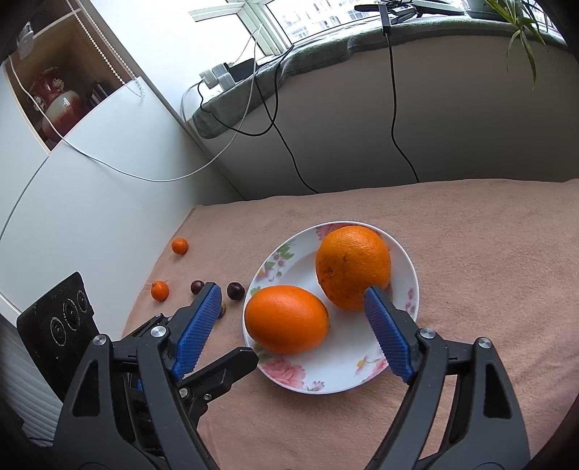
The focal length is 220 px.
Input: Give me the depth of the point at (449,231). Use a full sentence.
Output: The distance from the camera to the point at (449,231) is 197mm.
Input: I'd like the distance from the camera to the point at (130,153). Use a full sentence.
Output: The distance from the camera to the point at (130,153) is 401mm.
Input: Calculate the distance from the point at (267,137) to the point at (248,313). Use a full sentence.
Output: From the point at (267,137) to the point at (248,313) it is 382mm.
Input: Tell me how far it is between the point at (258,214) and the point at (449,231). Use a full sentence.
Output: The point at (449,231) lies at a distance from the point at (258,214) of about 296mm.
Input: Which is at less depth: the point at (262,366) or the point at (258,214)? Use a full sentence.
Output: In this photo, of the point at (262,366) and the point at (258,214), the one closer to the camera is the point at (262,366).
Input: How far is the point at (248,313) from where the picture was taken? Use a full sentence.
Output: The point at (248,313) lies at roughly 179mm from the camera.
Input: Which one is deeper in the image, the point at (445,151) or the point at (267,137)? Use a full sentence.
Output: Checking the point at (267,137) against the point at (445,151), the farther from the camera turns out to be the point at (267,137).
